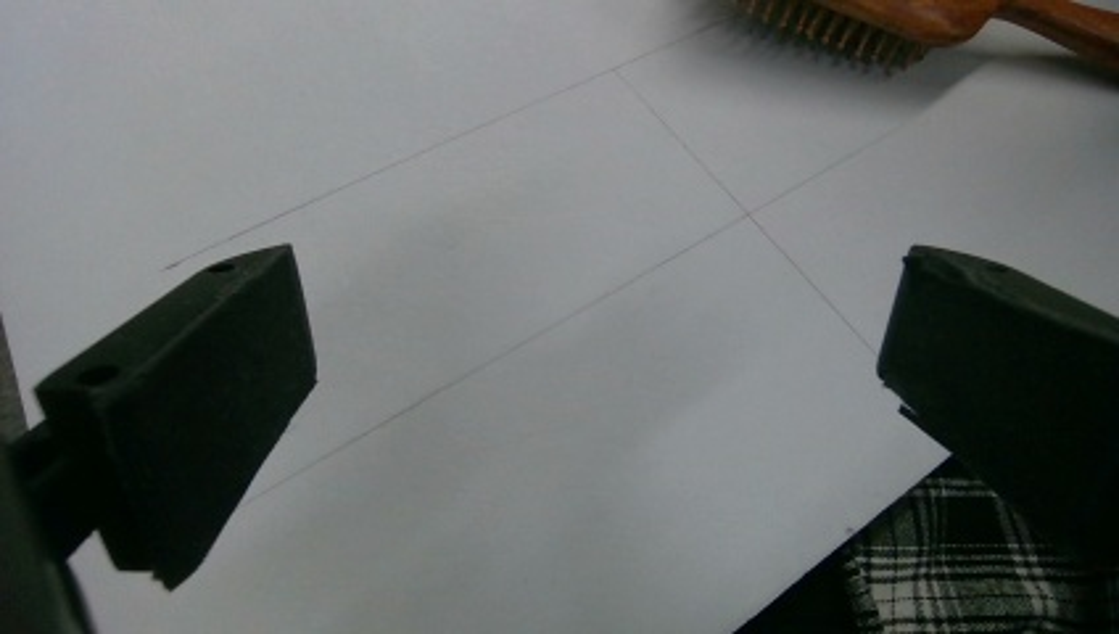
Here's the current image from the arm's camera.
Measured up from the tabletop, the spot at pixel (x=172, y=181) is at 0.0 in.
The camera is 7.1 in above the tabletop.
